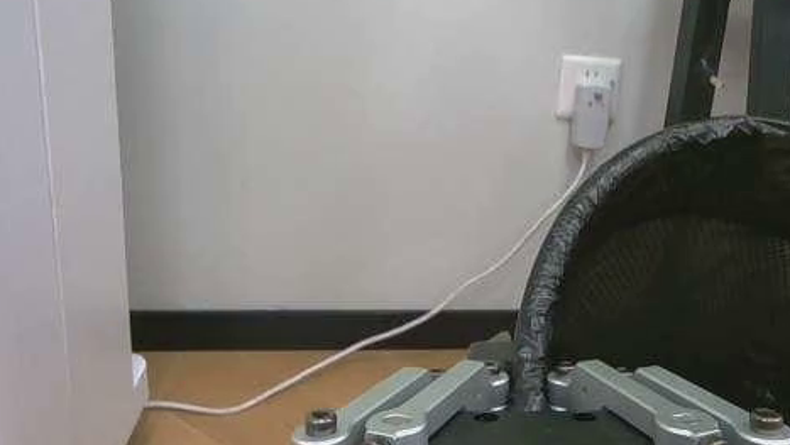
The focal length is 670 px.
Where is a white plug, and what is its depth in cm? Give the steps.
Location: (591, 115)
Edges: (587, 147), (594, 83)
Size in pixels = sqrt((594 - 587)^2 + (147 - 83)^2) = 64 px
Actual size ≈ 8.6 cm
Depth = focal length * actual size / size in pixels = 670 * 8.6 / 64 = 90.0 cm
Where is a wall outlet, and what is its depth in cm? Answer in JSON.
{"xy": [576, 68], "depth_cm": 89.9}
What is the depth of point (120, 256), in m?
0.609
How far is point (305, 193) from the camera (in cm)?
88.4
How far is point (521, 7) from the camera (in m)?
0.868
